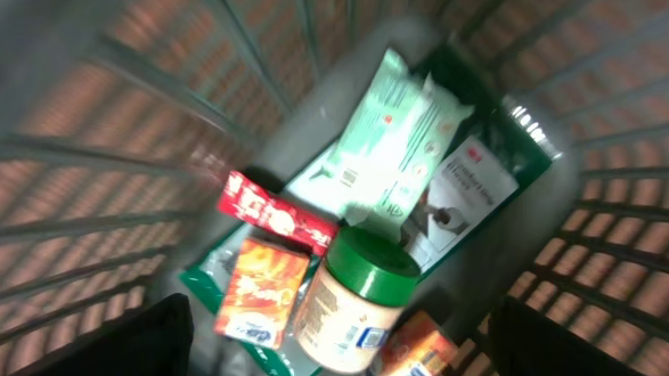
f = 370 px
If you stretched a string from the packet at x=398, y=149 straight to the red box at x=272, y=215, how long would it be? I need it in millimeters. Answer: ~111 millimeters.
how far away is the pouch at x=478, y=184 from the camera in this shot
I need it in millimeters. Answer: ~311 millimeters.
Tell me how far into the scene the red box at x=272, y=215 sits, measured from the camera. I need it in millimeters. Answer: ~291 millimeters.
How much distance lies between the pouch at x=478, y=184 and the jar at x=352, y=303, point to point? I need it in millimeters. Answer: ~153 millimeters.
